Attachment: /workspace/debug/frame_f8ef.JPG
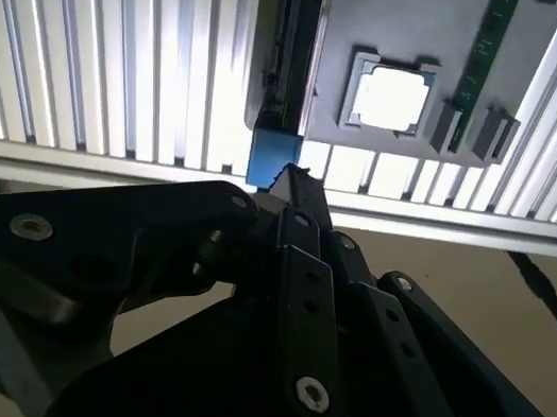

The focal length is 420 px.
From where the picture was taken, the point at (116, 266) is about 0.072 meters away.
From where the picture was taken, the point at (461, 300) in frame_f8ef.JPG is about 1.433 meters away.
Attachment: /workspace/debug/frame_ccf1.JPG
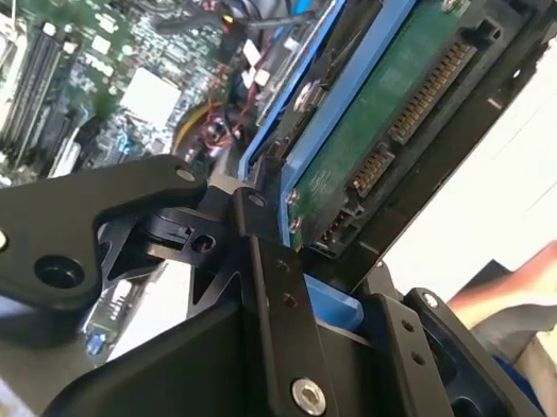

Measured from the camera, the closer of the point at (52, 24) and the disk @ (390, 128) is the disk @ (390, 128).
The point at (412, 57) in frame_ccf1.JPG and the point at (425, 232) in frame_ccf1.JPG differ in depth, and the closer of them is the point at (412, 57) in frame_ccf1.JPG.
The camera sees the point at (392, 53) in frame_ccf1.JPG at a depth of 0.108 meters.
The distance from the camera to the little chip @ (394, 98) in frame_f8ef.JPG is 0.301 meters.
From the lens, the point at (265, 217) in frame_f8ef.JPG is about 0.114 meters away.
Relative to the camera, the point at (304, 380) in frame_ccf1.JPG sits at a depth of 0.065 meters.
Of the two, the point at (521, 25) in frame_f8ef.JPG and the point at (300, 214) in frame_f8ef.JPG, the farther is the point at (521, 25) in frame_f8ef.JPG.
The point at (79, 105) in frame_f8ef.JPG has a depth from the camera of 0.331 meters.
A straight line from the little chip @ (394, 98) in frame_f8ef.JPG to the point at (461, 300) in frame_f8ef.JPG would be 1.320 meters long.
